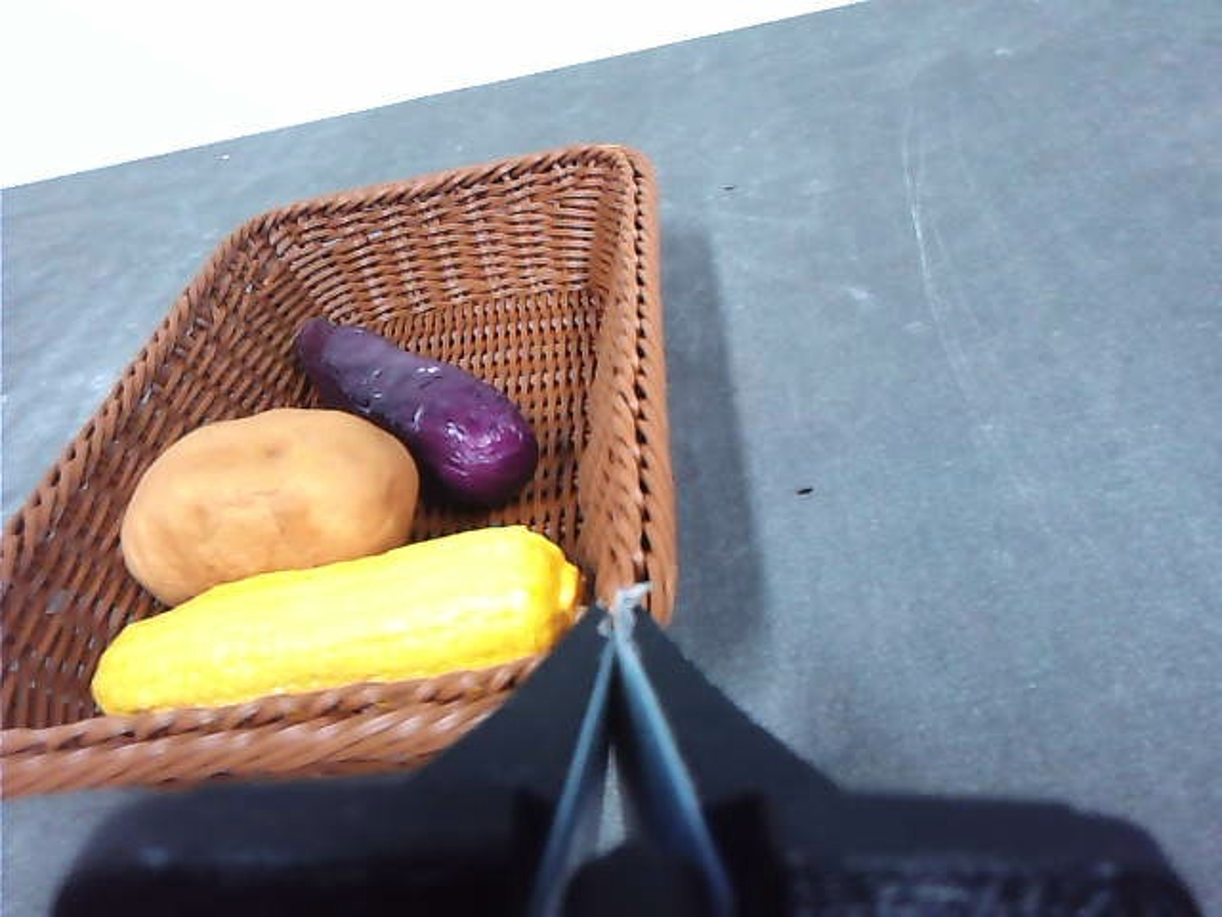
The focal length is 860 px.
In this photo, the way the corn must go, left or right, to reach the potato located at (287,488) is left.
Moving the potato over to the basket located at (510,268) requires a horizontal shift in the frame to the right.
Camera depth of the corn relative to the basket located at (510,268): closer.
The answer for where the basket located at (510,268) is vertically in the image relative to the purple eggplant is up.
the depth move for the potato to reach the basket located at (510,268), relative to the camera, is farther
The depth of the purple eggplant relative to the basket located at (510,268), from the camera's perspective: closer.
